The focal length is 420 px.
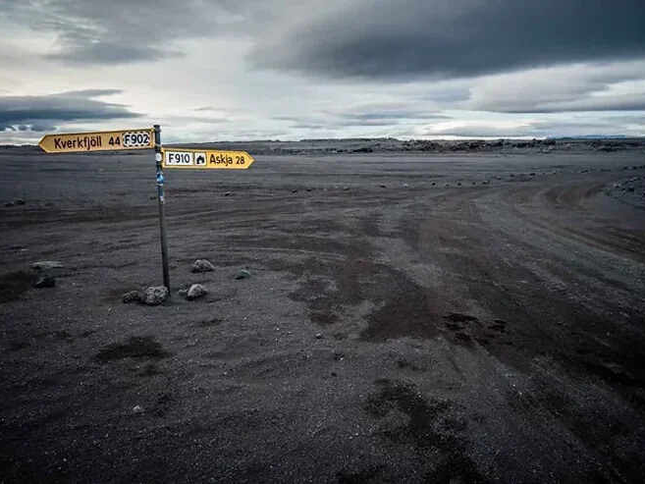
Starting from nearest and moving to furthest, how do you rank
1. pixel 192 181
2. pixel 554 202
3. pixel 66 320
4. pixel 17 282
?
pixel 66 320 < pixel 17 282 < pixel 554 202 < pixel 192 181

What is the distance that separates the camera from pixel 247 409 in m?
4.29

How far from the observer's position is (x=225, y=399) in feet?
14.6

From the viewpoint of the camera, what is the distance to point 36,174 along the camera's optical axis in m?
33.0

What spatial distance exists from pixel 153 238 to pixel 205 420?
864 cm

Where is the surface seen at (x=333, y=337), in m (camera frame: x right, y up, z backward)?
(0.15, -1.33, -5.86)

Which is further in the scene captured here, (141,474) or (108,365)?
(108,365)

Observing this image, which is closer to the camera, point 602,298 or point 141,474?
point 141,474

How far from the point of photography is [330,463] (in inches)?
141

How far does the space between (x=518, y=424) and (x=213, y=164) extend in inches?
224

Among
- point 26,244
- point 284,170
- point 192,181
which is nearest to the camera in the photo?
point 26,244

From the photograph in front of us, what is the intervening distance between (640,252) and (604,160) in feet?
187

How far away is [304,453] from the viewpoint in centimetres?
370

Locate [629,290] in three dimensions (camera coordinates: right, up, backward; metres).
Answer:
(5.66, -0.89, -7.64)

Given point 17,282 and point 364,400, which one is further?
point 17,282

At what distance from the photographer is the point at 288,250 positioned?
10509mm

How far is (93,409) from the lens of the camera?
4.27 metres

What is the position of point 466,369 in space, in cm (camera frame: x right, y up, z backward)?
(174, -153, -503)

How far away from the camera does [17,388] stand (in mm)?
4602

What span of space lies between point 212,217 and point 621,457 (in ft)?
44.6

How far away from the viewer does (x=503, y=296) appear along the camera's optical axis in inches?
290

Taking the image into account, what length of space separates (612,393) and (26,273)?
9.95 meters

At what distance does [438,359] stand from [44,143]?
657cm
